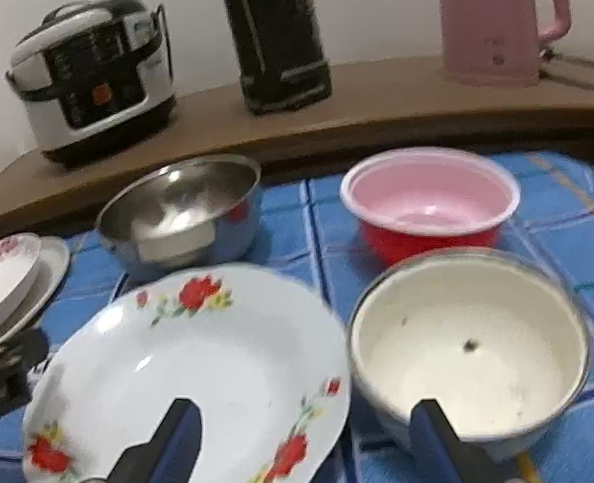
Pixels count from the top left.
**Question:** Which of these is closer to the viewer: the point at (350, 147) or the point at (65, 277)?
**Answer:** point at (65, 277)

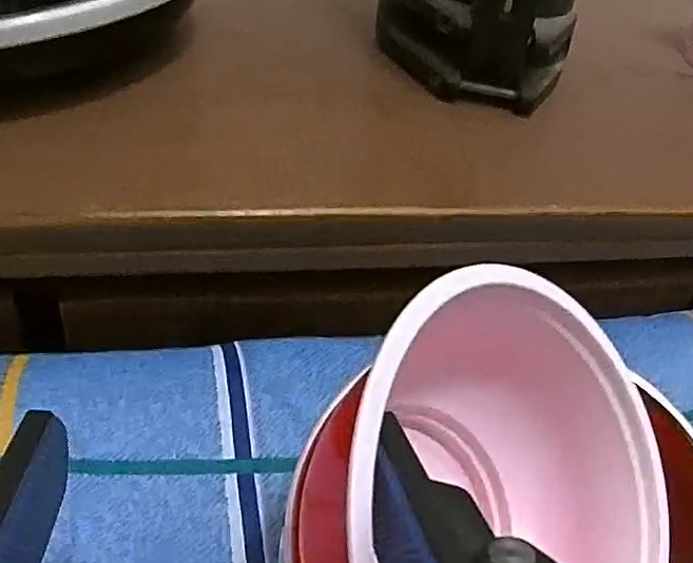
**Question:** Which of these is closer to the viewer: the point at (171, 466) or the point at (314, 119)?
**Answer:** point at (171, 466)

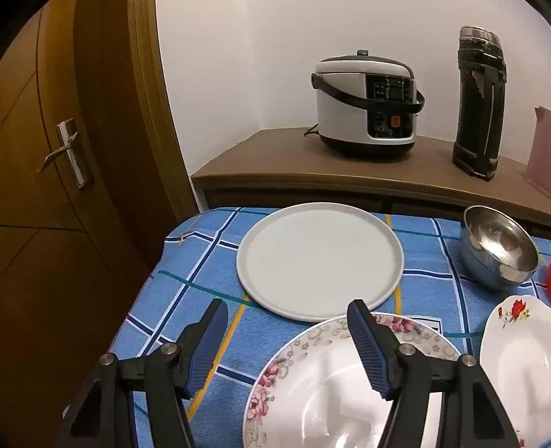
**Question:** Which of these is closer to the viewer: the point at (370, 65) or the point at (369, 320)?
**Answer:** point at (369, 320)

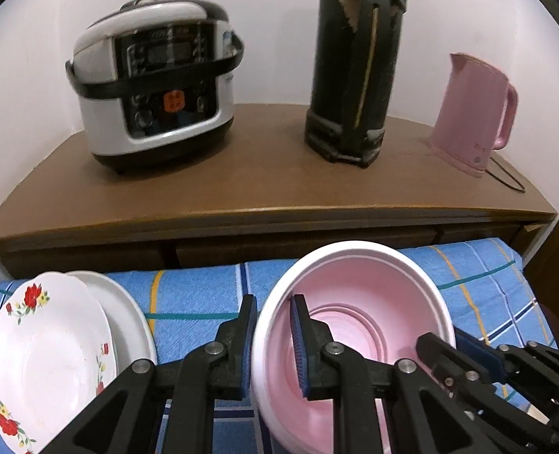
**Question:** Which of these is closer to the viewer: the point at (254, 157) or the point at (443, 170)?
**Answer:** point at (254, 157)

